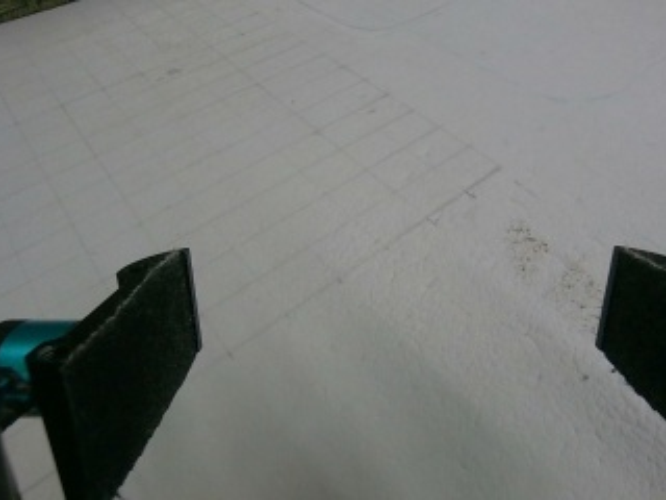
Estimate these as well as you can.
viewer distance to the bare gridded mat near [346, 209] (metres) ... 0.195
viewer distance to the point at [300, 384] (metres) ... 0.147
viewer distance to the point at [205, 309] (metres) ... 0.168
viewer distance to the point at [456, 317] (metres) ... 0.158
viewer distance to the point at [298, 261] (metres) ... 0.179
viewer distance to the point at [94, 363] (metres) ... 0.063
